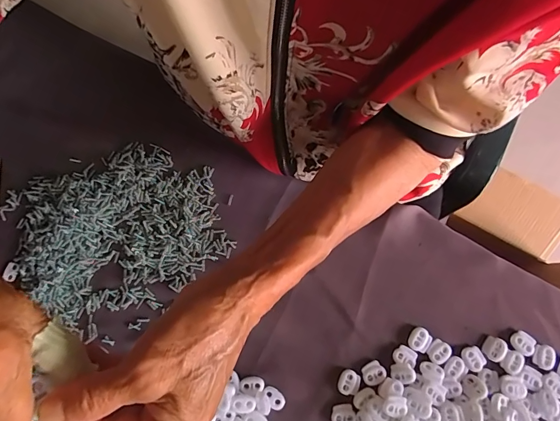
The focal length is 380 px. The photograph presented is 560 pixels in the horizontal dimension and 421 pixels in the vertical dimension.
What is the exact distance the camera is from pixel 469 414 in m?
0.346

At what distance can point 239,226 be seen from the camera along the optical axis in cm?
39.6

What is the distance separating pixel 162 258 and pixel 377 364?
234 millimetres

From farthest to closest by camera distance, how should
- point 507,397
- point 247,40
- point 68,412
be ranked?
point 507,397
point 247,40
point 68,412

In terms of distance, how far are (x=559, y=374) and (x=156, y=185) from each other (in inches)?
17.06

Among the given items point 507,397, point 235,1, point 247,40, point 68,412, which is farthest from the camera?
point 507,397

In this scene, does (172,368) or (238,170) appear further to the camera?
(238,170)

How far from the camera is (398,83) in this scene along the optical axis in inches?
9.53

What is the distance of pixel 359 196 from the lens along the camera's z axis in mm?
270

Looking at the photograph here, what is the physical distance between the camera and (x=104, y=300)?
37.6 centimetres

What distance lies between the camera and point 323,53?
0.278 m

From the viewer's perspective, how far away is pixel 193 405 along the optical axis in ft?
0.624

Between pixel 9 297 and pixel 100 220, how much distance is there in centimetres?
20.9

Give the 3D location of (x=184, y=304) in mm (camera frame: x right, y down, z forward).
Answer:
(-51, 50, 205)

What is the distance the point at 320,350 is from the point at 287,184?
170mm

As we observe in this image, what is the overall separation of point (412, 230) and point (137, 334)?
0.966ft

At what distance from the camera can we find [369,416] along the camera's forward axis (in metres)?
0.344

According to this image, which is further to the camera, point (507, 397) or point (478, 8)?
point (507, 397)

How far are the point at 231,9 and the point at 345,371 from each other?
324 mm

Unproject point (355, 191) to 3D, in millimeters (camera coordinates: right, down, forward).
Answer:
(54, -14, 271)

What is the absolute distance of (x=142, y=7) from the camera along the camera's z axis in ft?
0.887

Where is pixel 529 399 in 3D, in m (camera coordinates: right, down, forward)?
(0.228, 0.172, 0.353)
